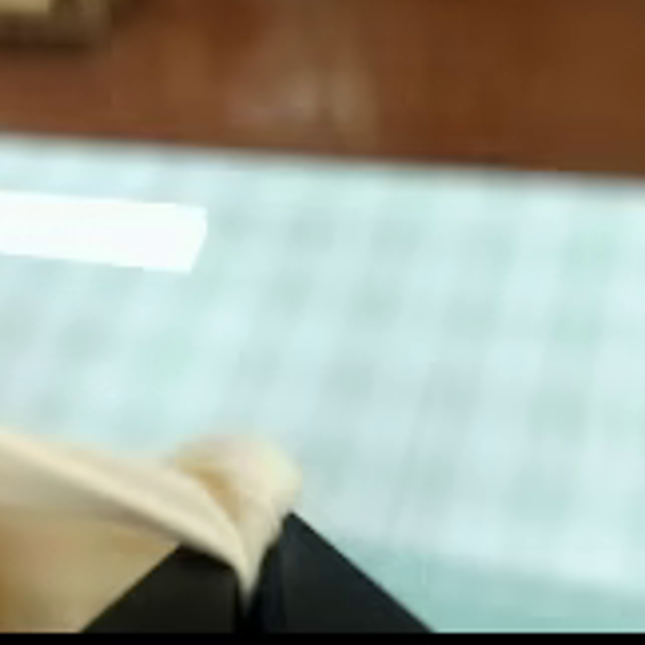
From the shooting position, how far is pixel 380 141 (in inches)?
33.18

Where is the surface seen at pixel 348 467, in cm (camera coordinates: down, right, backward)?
(10.6, 1.9, -66.4)

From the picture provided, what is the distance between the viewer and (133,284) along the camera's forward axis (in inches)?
31.12

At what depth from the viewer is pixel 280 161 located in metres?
0.848

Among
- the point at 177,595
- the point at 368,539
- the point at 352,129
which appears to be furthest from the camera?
the point at 352,129

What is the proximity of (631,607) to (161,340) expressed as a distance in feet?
1.317

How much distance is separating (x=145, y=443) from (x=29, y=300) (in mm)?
194

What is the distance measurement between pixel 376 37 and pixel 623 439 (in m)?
0.479

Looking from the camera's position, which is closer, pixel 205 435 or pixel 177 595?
pixel 177 595

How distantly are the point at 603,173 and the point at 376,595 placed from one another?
69.9cm

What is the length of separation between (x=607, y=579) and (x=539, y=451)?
0.318 feet

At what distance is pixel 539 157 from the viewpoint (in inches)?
31.70

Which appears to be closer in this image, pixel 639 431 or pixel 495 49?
pixel 639 431

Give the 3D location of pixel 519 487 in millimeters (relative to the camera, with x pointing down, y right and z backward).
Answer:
(114, 135, -639)

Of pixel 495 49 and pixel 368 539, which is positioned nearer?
pixel 368 539

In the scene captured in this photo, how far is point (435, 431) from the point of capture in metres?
0.672

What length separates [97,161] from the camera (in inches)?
34.78

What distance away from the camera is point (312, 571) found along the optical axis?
0.154 metres

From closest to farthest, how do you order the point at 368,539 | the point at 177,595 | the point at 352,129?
the point at 177,595 → the point at 368,539 → the point at 352,129

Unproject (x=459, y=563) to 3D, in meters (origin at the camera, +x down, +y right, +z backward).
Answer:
(0.161, 0.091, -0.614)

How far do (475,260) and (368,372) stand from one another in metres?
0.135

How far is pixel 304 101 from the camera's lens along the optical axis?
885 millimetres

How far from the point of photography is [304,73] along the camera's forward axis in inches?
35.73
